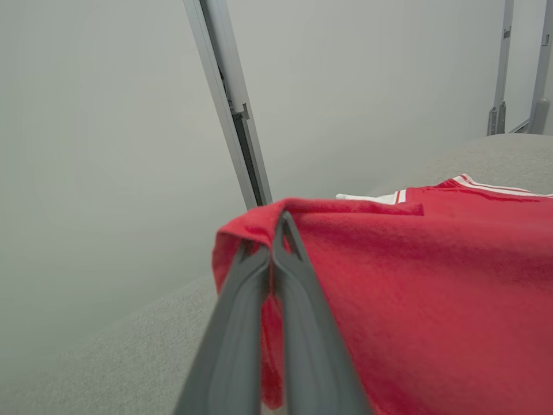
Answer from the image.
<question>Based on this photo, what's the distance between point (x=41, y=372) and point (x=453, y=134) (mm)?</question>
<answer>1200mm.</answer>
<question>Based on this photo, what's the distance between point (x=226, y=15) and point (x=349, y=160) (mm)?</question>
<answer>462mm.</answer>
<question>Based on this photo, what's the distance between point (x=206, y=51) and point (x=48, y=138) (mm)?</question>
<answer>326mm.</answer>
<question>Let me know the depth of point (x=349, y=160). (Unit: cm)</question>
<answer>79.9cm.</answer>
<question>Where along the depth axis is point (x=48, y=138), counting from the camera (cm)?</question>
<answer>47.0cm.</answer>
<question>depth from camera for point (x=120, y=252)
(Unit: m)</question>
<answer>0.570m.</answer>
